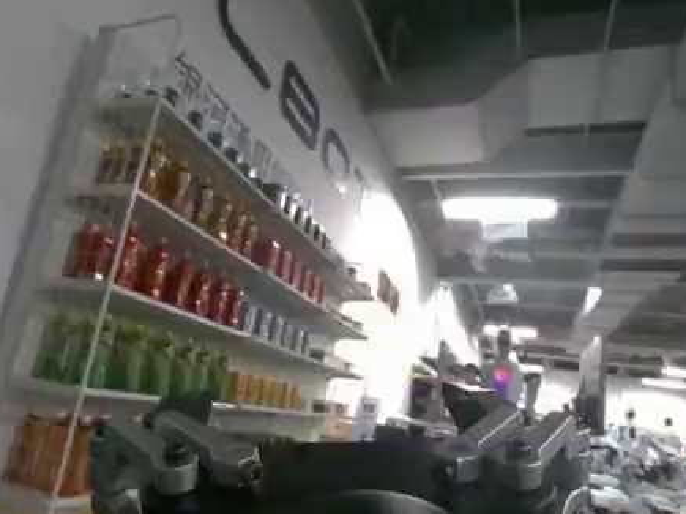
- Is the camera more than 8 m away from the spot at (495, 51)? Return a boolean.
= false
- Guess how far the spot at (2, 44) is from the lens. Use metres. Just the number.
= 1.522
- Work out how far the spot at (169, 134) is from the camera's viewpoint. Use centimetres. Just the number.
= 179.8
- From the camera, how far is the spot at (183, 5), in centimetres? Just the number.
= 236.5
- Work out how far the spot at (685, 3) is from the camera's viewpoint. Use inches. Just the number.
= 163.6
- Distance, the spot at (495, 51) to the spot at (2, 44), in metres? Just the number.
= 4.069
